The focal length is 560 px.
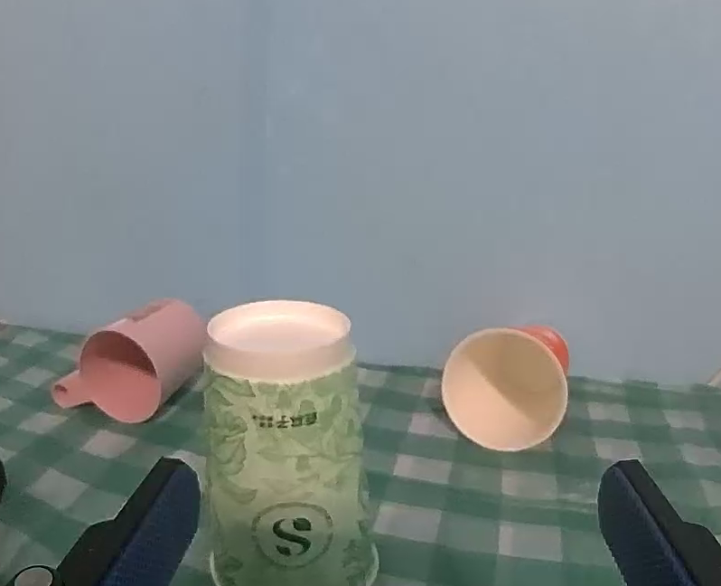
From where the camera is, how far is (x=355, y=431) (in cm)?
22.2

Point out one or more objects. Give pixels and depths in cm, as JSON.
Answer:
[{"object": "upside-down green cup", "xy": [288, 468], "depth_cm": 20.3}]

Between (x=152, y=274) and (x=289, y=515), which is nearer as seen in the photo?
(x=289, y=515)

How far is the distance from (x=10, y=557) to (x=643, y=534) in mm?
297

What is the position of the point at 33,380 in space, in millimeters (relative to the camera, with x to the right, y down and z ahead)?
(-290, 72, 428)

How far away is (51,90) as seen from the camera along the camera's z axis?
1.557 feet

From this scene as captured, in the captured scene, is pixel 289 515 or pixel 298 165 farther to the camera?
pixel 298 165

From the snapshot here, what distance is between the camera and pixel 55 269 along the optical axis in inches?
20.78

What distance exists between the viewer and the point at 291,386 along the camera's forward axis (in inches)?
7.76

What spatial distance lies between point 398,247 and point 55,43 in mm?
401

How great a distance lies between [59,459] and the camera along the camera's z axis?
322mm

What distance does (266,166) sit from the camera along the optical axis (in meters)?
0.458

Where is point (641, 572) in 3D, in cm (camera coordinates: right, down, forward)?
(4.9, 4.9, 8.0)

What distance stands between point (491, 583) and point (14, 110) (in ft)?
1.971

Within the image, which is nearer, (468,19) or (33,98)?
(468,19)

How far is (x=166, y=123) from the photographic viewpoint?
0.463m

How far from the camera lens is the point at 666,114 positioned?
382 mm

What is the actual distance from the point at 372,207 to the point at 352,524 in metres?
0.282
